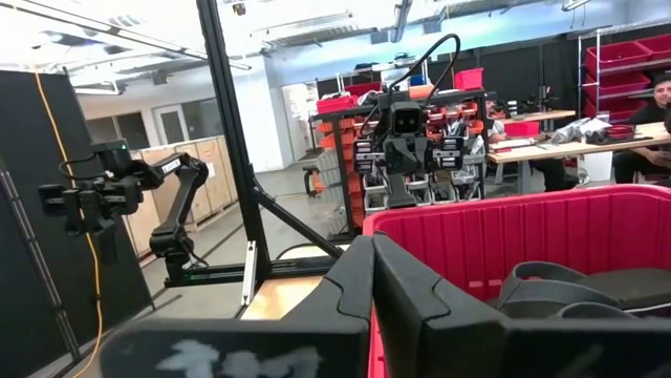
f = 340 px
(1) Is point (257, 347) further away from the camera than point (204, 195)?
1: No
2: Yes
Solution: 1: No
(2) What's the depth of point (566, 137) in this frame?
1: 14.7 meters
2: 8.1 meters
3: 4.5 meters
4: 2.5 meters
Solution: 4: 2.5 meters
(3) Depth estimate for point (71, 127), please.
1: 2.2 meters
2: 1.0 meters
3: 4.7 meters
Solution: 1: 2.2 meters
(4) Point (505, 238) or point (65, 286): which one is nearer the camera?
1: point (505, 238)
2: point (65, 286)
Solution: 1: point (505, 238)
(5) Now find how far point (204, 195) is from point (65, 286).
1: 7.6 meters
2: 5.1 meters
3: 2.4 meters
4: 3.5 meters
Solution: 3: 2.4 meters
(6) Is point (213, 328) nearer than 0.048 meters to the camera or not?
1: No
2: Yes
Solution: 2: Yes
